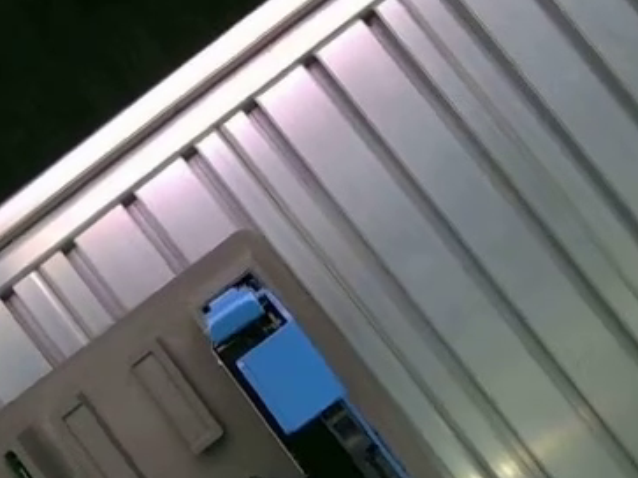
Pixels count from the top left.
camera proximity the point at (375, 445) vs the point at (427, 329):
point at (375, 445)
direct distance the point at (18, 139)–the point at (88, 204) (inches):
33
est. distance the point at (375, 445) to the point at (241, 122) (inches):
8
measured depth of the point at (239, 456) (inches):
14
